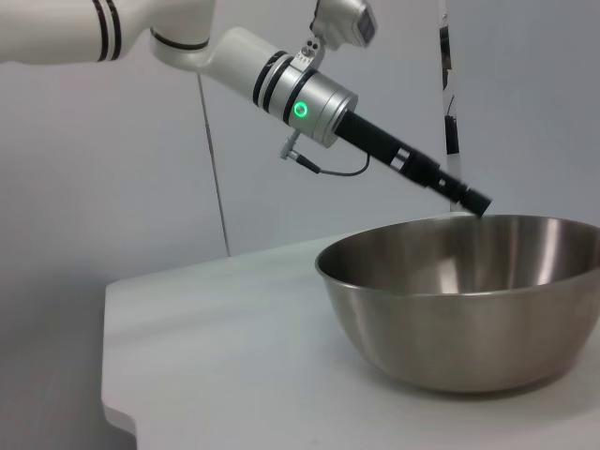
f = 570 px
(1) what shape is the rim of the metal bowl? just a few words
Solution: round, like a circle
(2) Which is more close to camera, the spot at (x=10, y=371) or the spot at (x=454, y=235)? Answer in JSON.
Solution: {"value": "spot at (x=454, y=235)"}
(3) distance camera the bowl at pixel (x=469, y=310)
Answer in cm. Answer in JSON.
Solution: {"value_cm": 41.1}
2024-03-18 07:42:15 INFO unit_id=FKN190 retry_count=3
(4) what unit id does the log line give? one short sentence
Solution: the unit id in the log line is FKN190.
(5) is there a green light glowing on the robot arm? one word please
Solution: yes
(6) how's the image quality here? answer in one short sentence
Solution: the picture is a bit soft and grainy, but the main things are easy to make out.
